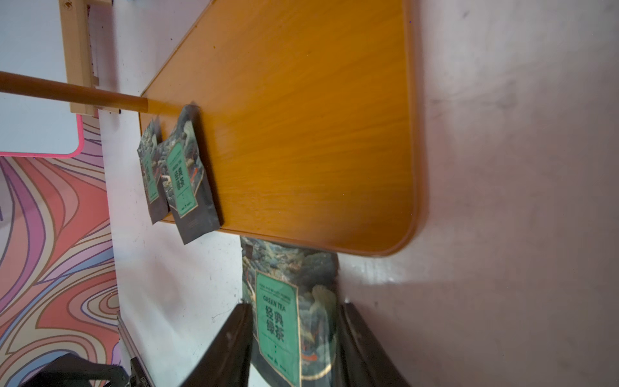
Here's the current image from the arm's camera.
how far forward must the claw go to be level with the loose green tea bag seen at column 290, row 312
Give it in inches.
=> 0.3 inches
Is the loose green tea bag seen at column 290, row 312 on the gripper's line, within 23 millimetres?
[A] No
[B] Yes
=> [B]
